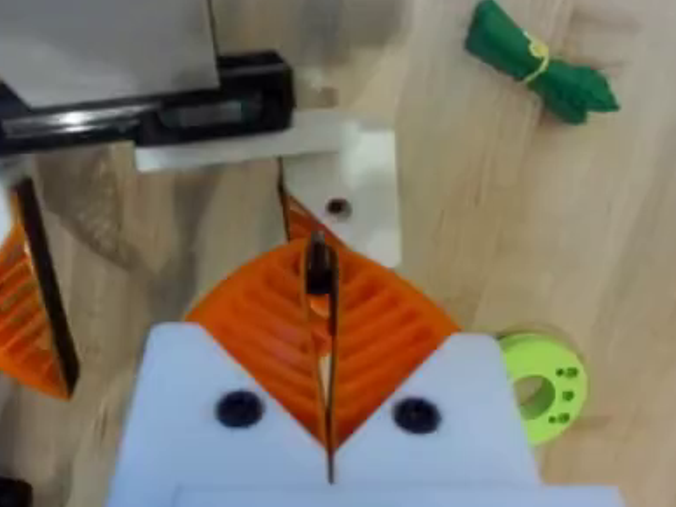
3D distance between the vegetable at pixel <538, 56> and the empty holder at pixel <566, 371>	22.5 cm
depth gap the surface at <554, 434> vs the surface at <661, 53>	7.2 cm
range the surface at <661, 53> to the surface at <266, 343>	35.8 cm
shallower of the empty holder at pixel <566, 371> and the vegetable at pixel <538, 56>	the vegetable
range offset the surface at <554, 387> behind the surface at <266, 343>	29.8 cm
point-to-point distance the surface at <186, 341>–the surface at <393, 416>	5.5 cm
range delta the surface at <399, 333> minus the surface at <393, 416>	2.8 cm
